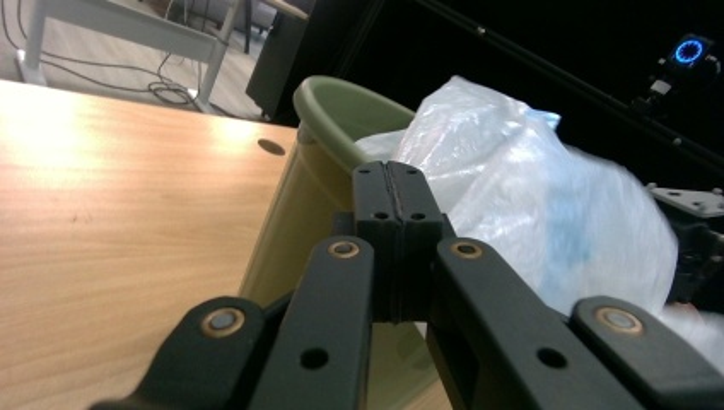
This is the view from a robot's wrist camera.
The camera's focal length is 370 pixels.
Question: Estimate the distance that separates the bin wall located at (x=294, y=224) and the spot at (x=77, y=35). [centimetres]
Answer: 257.8 centimetres

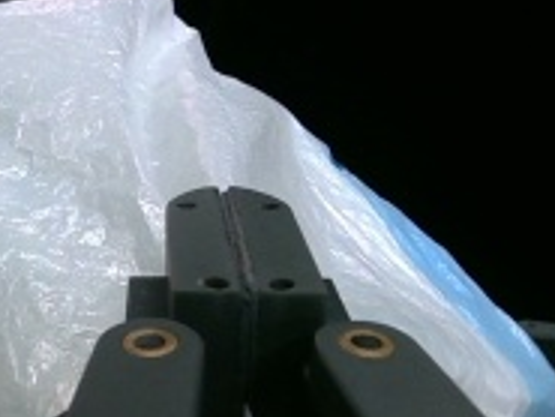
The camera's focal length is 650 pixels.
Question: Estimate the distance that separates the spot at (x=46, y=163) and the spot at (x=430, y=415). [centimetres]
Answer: 10.6 centimetres

